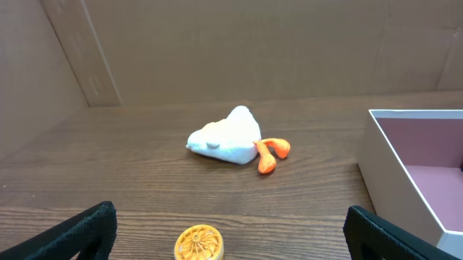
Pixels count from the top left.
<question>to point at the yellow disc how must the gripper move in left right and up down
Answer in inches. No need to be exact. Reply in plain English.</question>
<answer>To face the yellow disc head-on, the hand should translate 1 inch left and 6 inches down.</answer>
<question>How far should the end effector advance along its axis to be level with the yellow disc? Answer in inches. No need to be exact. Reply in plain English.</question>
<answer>Depth-wise, along the approach, the yellow disc lies in front of the fingers by 4 inches.</answer>
